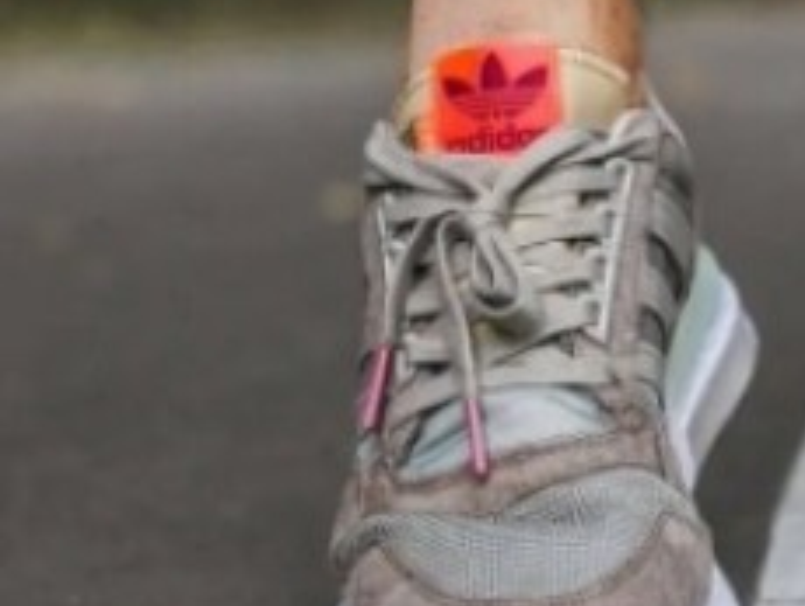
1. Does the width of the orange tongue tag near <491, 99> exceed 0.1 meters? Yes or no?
no
